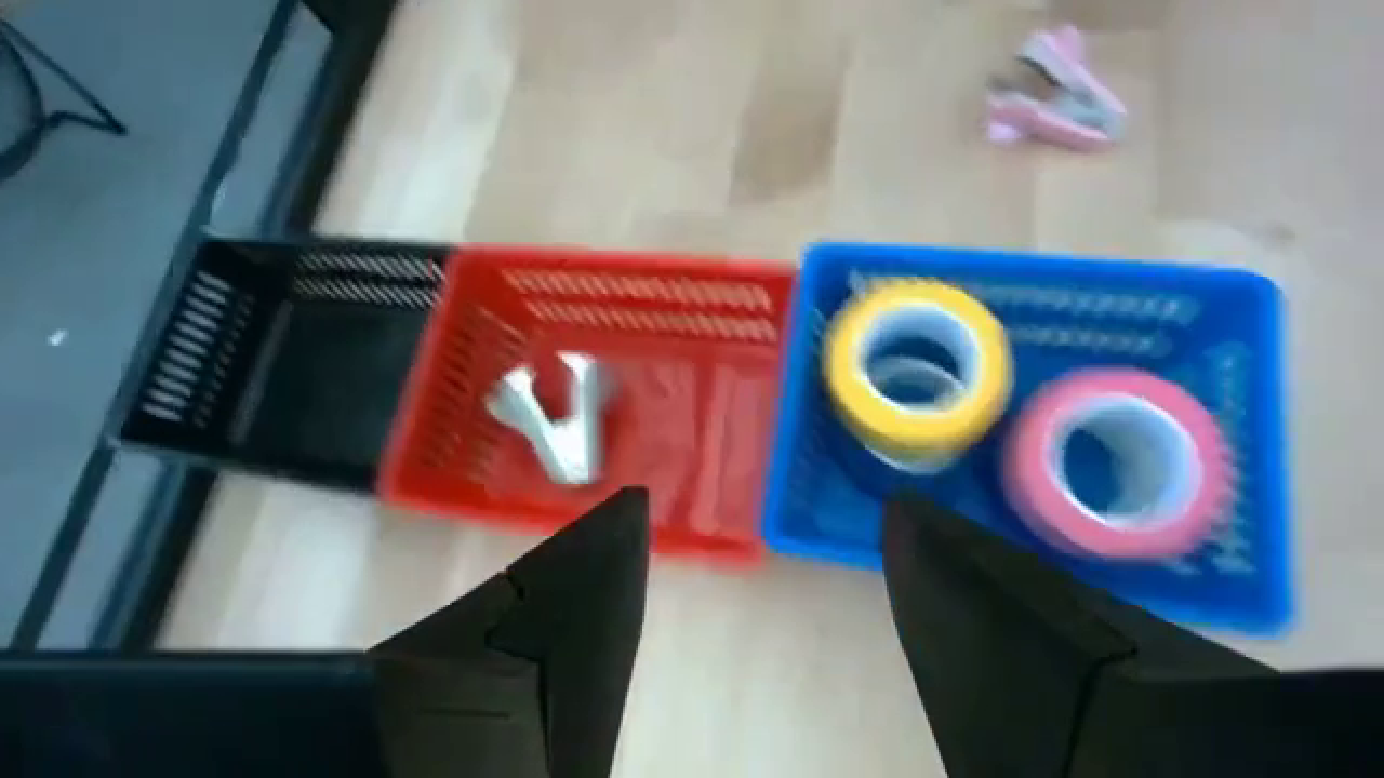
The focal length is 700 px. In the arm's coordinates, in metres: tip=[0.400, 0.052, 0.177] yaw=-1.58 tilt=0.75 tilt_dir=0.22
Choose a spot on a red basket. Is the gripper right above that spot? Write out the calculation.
Red basket: at (680, 316)
Where the gripper would land: (823, 613)
Error right in the image ≈ -0.053 m
Error up in the image ≈ 0.125 m
Image right, in the arm's axes = (cos(yaw), sin(yaw)) = (cos(-1.58), sin(-1.58)) = (-0.009, -1.000)
Image up, in the arm's axes = (-sin(yaw), cos(yaw)) = (1.000, -0.009)
Move = error right × image right + error up × image up = -0.053 × (-0.009, -1.000) + 0.125 × (1.000, -0.009) = (0.125, 0.052) m
New position = tip + move = (0.400, 0.052) + (0.125, 0.052) = (0.525, 0.104) m
Distance to move = √(0.125² + 0.052²) = 0.135 m
Lined up (within 0.02 m)? 0.135 ≥ 0.02, so no
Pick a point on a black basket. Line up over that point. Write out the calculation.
Black basket: at (267, 387)
Where the gripper would land: (823, 613)
Error right in the image ≈ -0.283 m
Error up in the image ≈ 0.117 m
Image right, in the arm's axes = (cos(yaw), sin(yaw)) = (cos(-1.58), sin(-1.58)) = (-0.009, -1.000)
Image up, in the arm's axes = (-sin(yaw), cos(yaw)) = (1.000, -0.009)
Move = error right × image right + error up × image up = -0.283 × (-0.009, -1.000) + 0.117 × (1.000, -0.009) = (0.120, 0.282) m
New position = tip + move = (0.400, 0.052) + (0.120, 0.282) = (0.520, 0.334) m
Distance to move = √(0.120² + 0.282²) = 0.306 m
Lined up before the move (within 0.02 m)? 0.306 ≥ 0.02, so no
